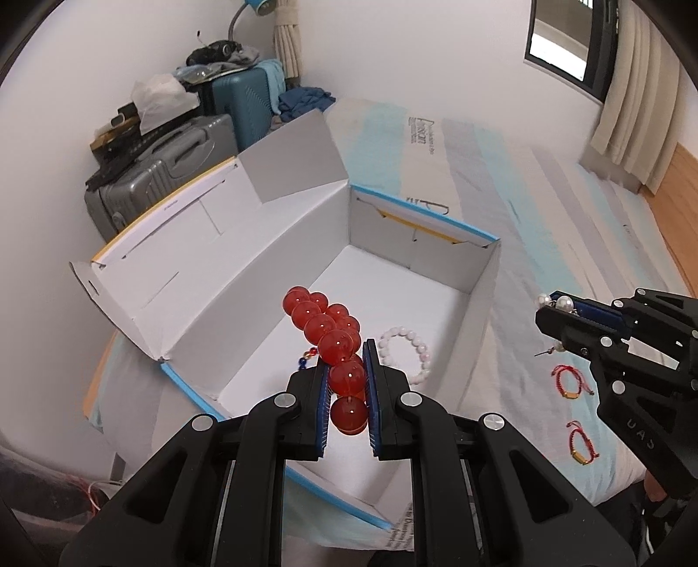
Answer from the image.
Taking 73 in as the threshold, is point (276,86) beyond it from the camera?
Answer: nope
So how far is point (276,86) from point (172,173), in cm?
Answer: 59.9 cm
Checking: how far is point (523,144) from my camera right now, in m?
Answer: Somewhere near 0.892 m.
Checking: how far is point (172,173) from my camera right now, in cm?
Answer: Close to 48.1 cm.
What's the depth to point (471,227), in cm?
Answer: 31.6 cm from the camera.
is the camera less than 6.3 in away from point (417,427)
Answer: yep
